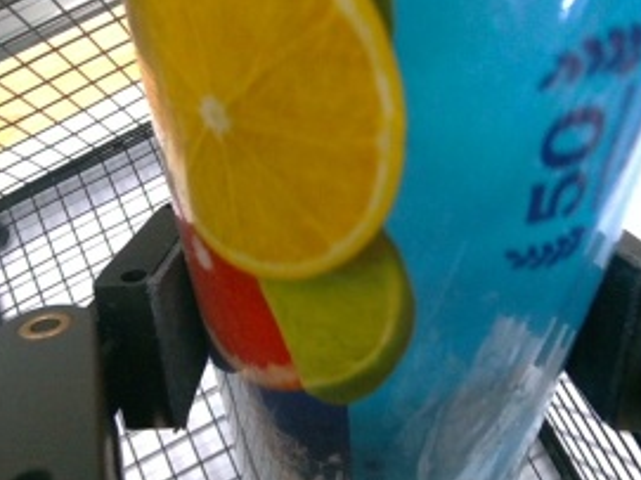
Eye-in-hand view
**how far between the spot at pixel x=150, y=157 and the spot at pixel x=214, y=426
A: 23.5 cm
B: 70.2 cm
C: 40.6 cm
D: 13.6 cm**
D

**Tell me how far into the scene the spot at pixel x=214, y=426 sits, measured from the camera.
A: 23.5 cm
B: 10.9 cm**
A

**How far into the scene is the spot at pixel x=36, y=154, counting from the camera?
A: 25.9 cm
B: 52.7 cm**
A

